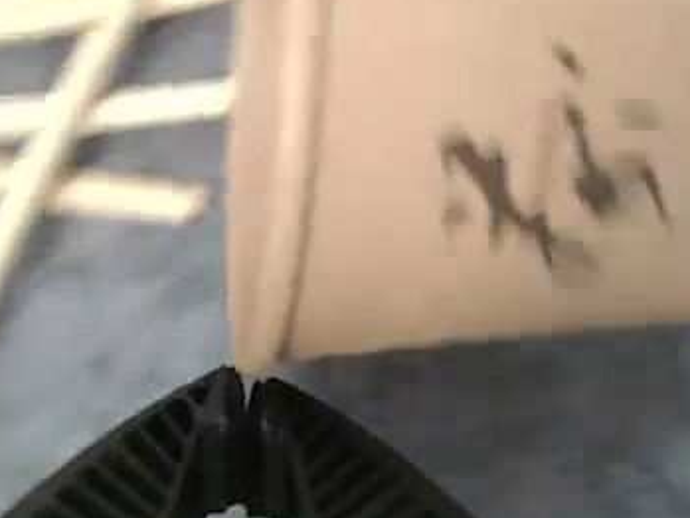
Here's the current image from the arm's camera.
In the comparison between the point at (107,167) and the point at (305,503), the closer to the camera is the point at (305,503).
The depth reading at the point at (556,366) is 148 millimetres.
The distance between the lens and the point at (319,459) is 111 millimetres.
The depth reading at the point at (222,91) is 154 millimetres.
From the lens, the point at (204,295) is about 151 millimetres away.
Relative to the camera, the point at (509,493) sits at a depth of 145 millimetres.
